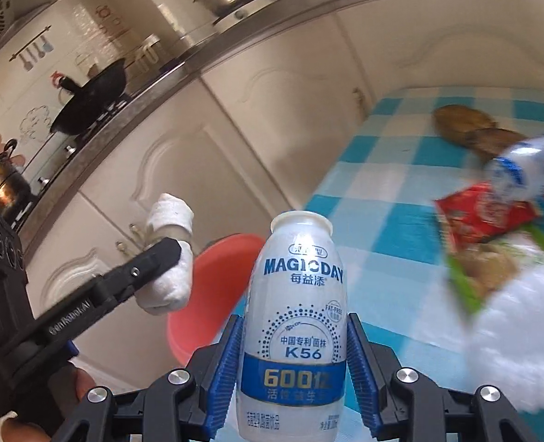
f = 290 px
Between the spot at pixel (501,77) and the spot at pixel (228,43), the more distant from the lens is the spot at pixel (228,43).
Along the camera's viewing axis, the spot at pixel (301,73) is 51.2 cm out.
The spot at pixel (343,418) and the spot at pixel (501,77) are 46.3 cm apart.
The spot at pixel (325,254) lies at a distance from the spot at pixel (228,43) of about 57.4 cm.
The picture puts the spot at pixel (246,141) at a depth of 81.0 cm.
